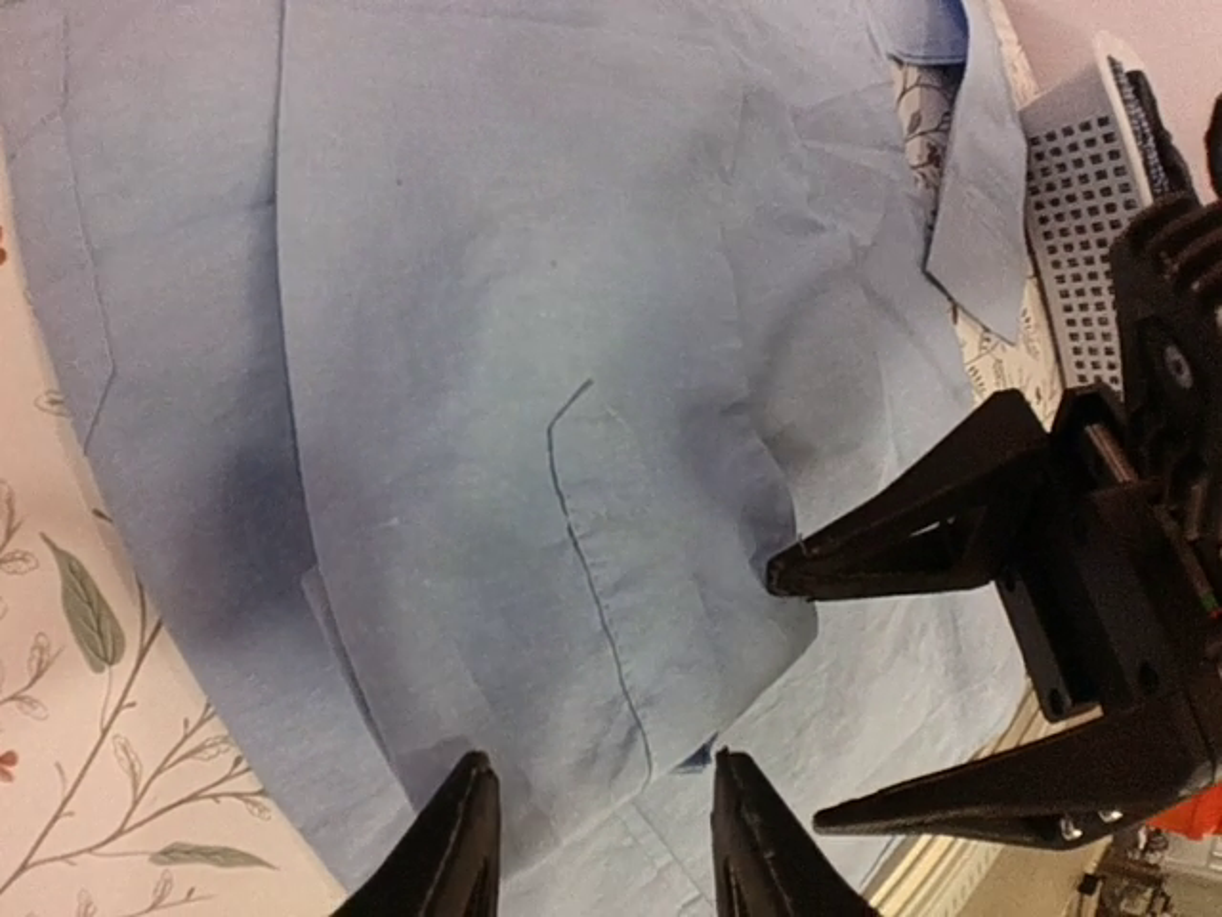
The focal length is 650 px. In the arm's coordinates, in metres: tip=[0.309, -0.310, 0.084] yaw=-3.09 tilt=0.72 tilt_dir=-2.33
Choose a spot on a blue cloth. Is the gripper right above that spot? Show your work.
Blue cloth: at (464, 319)
Where the gripper would land: (465, 673)
Gap right in the picture: about 0.004 m
Gap up in the picture: about 0.087 m
Picture right, in the arm's axes = (cos(yaw), sin(yaw)) = (cos(-3.09), sin(-3.09)) = (-0.999, -0.052)
Picture up, in the arm's axes = (-sin(yaw), cos(yaw)) = (0.052, -0.999)
Move = gap right * picture right + gap up * picture up = 0.004 * (-0.999, -0.052) + 0.087 * (0.052, -0.999) = (0.001, -0.087) m
Target = tip + move = (0.309, -0.310) + (0.001, -0.087) = (0.310, -0.397) m
Distance to move = sqrt(0.001^2 + (-0.087)^2) = 0.087 m
Lined up (within 0.02 m)? 0.087 >= 0.02, so no
